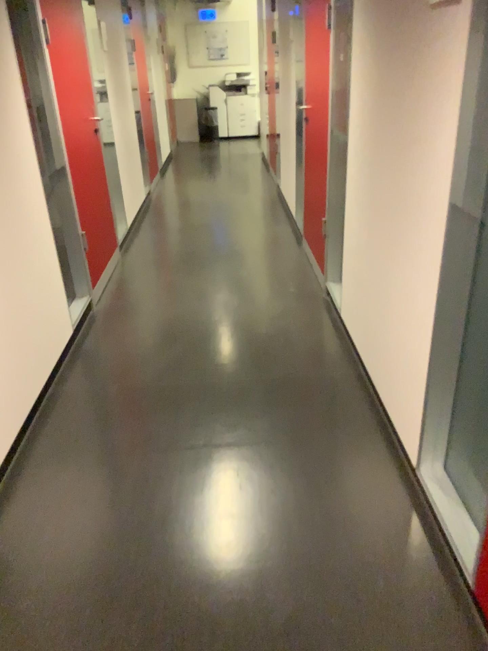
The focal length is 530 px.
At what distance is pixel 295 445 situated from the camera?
7.02ft

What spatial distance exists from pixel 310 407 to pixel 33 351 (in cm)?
124

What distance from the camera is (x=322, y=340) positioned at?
2.91 meters

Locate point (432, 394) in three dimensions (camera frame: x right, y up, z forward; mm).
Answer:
(601, -241, 1698)

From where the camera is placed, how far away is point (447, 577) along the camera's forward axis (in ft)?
5.11

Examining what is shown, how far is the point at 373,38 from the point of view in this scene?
207 cm

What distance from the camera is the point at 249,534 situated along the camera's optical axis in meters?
1.75

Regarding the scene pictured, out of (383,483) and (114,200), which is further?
(114,200)

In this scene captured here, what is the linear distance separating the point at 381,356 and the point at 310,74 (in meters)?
2.23

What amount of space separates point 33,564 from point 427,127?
1.80m

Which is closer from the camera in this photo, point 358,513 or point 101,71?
point 358,513

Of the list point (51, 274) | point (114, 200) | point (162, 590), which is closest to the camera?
point (162, 590)

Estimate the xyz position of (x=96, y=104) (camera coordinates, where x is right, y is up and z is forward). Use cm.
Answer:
(-103, 151, 377)

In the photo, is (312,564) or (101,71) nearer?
(312,564)

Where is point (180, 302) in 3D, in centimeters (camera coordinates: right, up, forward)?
(-41, 10, 347)

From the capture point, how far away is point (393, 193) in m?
1.91

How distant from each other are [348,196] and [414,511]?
1.59 metres

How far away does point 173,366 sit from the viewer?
2.75 meters

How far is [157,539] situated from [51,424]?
0.84m

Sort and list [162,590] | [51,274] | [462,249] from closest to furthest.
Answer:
[462,249], [162,590], [51,274]

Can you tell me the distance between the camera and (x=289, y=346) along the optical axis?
2.89 meters

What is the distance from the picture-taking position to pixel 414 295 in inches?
68.8

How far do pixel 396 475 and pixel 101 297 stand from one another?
234cm
